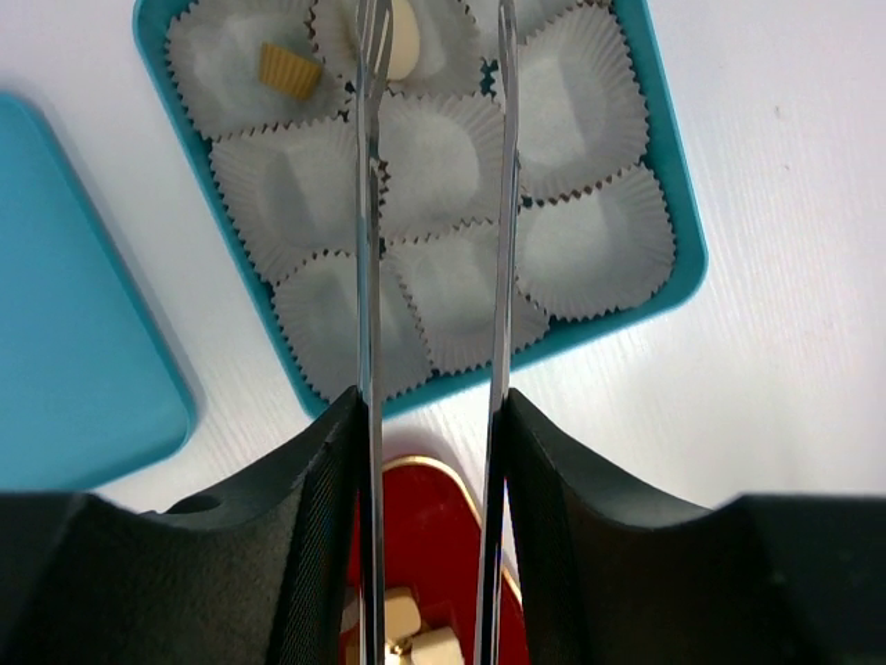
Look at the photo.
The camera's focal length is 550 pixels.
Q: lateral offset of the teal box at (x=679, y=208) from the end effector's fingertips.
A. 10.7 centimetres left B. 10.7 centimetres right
B
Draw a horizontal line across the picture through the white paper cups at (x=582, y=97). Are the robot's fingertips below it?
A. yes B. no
A
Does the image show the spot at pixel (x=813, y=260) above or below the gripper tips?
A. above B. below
A
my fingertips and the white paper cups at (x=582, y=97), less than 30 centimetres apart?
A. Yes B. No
A
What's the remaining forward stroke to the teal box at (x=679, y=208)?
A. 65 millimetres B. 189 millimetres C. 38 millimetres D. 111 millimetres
D
